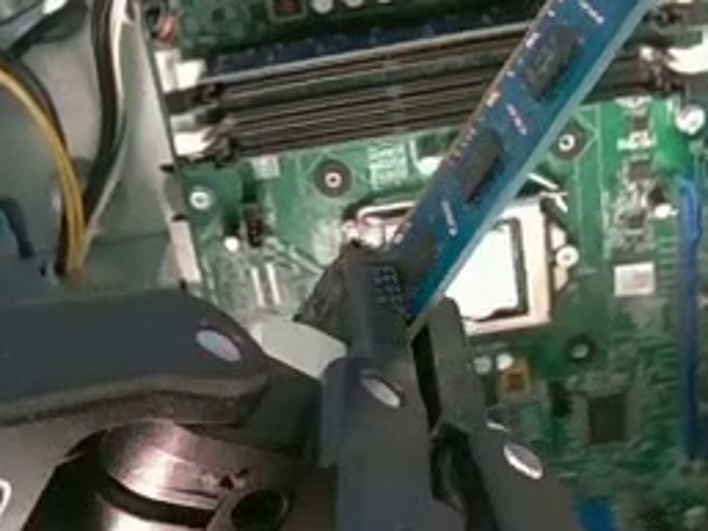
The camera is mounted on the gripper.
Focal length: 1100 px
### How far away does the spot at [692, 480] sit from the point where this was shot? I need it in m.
0.404 m from the camera.

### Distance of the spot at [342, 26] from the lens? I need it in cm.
I'd say 33.4 cm.

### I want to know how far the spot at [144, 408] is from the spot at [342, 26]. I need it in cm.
24.4 cm

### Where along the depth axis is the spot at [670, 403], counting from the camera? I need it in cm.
It's 39.2 cm away.

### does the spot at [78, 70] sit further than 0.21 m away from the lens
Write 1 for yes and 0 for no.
1

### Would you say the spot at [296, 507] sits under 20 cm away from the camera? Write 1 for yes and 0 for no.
1

